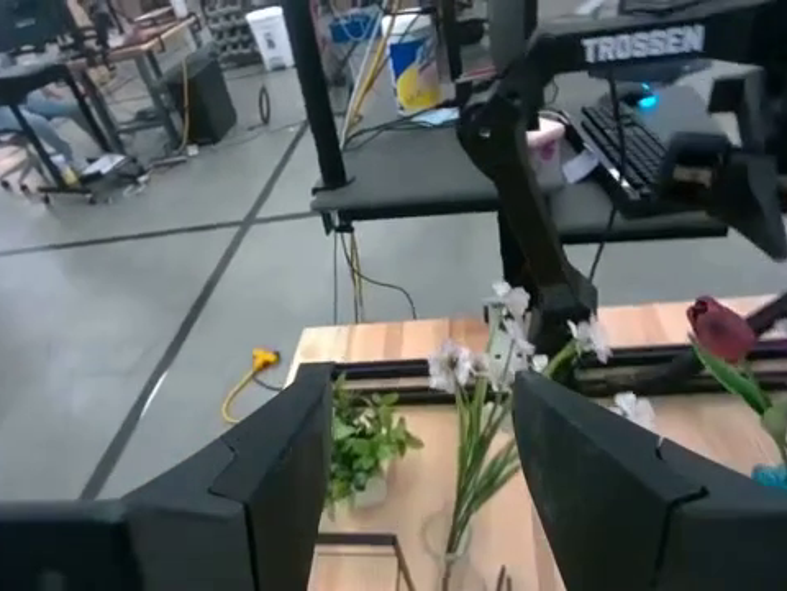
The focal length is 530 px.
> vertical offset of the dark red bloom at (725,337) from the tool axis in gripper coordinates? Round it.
You'd move 0.11 m down.
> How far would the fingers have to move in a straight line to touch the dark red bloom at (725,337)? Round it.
My estimate: 0.39 m.
